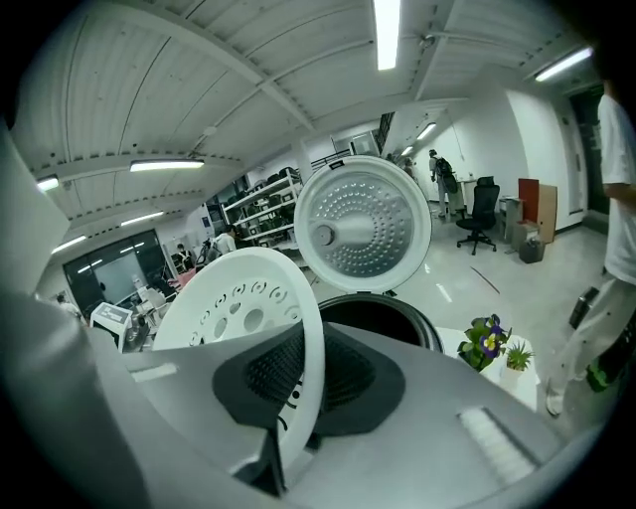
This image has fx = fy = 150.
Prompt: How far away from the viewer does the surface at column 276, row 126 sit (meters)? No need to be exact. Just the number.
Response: 2.30

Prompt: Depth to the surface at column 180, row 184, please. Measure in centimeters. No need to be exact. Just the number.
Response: 288

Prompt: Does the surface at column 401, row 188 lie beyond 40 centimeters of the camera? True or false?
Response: false

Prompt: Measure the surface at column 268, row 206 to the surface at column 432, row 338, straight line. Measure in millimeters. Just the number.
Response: 3323

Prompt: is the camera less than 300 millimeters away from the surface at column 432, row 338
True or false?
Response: true

